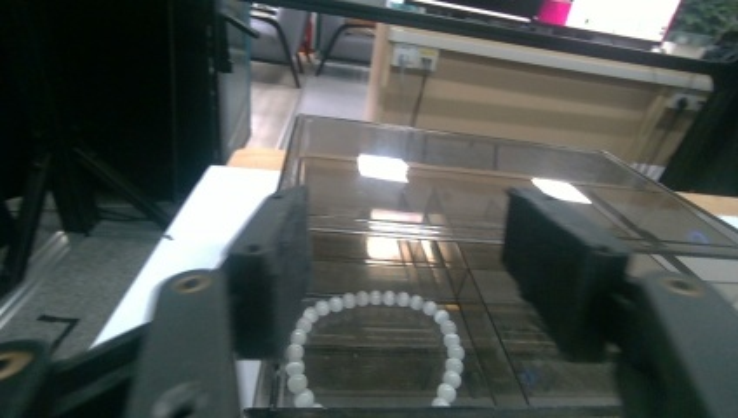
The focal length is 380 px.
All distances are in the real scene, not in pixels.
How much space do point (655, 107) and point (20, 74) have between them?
2075 mm

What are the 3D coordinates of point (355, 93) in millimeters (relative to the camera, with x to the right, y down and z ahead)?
(-103, -909, 2961)

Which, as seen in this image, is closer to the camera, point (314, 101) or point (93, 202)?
point (93, 202)

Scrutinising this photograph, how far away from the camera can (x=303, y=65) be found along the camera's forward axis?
3.386 m

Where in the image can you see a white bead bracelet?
(375, 347)

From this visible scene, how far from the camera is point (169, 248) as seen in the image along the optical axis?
0.274m

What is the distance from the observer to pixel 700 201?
0.535m

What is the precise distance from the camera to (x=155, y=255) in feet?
0.878

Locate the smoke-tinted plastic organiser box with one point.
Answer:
(488, 216)

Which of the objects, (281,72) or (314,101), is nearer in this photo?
(314,101)

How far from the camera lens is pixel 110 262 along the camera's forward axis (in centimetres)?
122.4

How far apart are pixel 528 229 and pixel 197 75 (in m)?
1.322

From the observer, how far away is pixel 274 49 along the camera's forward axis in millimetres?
2670

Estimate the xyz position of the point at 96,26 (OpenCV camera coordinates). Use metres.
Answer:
(-0.812, -0.543, 1.116)

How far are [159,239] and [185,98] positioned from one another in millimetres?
509

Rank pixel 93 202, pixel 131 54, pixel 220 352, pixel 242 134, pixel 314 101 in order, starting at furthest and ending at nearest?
pixel 314 101
pixel 242 134
pixel 93 202
pixel 131 54
pixel 220 352

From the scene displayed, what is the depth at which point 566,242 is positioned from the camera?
84 mm

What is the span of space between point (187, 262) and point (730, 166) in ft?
4.917

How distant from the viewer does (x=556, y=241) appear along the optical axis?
0.287ft
